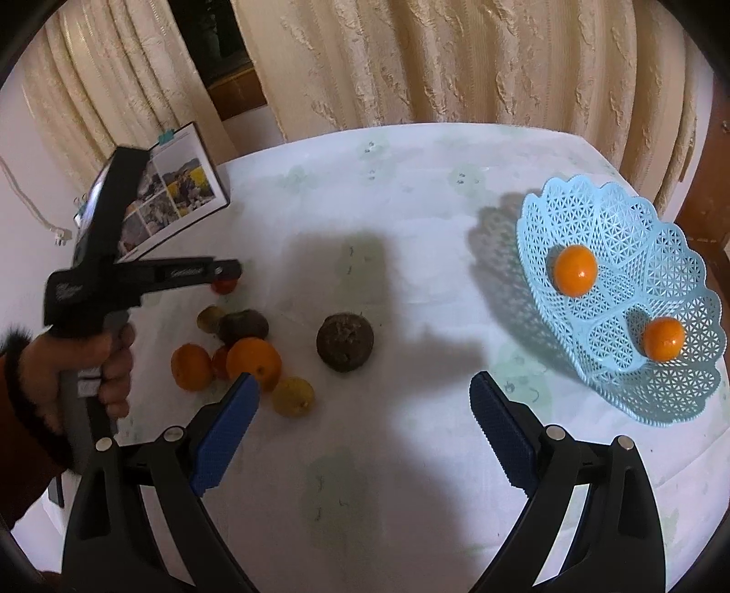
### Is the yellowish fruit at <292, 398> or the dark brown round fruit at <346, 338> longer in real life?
the dark brown round fruit

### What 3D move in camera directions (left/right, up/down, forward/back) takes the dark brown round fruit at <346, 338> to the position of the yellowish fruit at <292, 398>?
3.3 cm to the left, 3.6 cm down and 1.5 cm back

